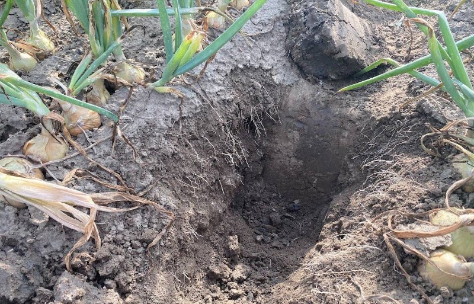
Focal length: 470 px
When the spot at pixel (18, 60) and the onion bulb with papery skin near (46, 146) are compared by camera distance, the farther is the spot at pixel (18, 60).
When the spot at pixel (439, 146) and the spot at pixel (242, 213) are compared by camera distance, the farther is the spot at pixel (242, 213).
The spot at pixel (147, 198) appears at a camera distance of 0.797 m.
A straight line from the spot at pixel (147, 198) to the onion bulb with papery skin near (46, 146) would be 0.185 m long.
